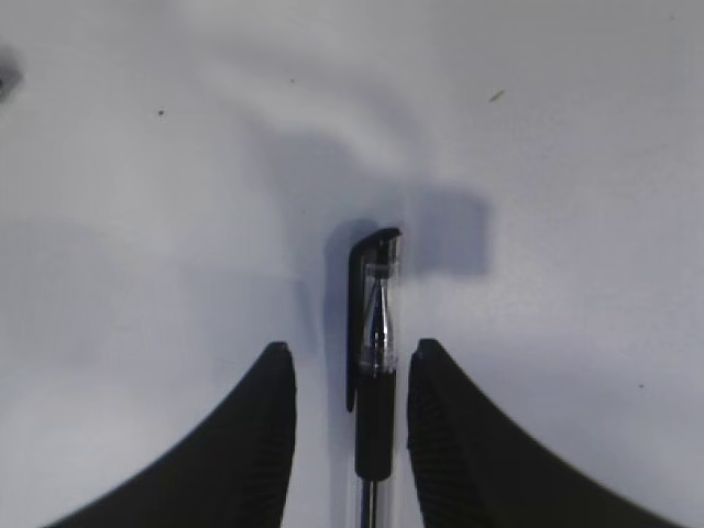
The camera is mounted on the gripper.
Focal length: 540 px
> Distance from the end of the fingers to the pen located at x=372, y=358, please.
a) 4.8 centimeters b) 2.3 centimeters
b
